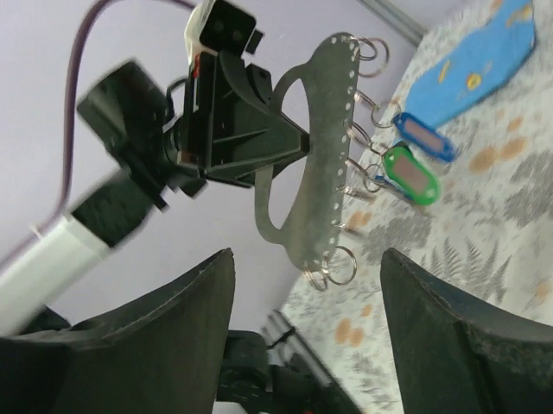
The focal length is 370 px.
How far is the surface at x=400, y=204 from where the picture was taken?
56.9 centimetres from the camera.

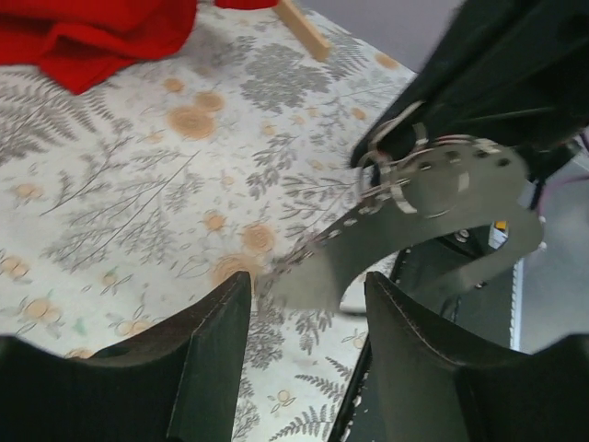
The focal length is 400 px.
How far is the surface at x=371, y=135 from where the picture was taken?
14.4 centimetres from the camera.

